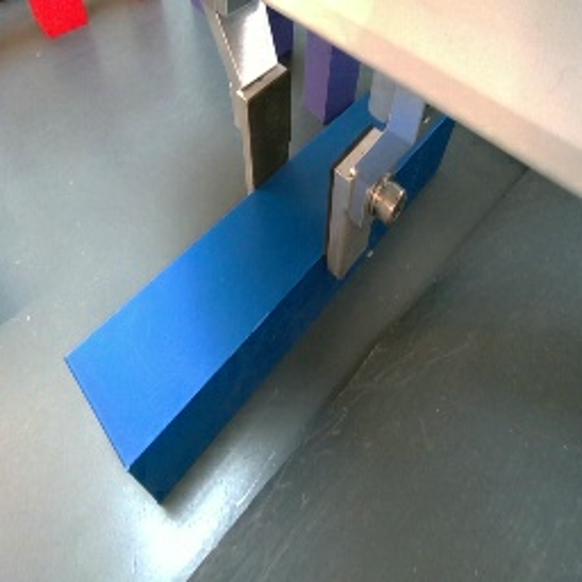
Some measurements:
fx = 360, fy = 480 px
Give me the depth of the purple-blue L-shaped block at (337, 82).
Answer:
21.5 centimeters
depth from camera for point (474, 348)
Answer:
12.1 centimeters
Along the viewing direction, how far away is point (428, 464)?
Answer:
9.8 centimeters
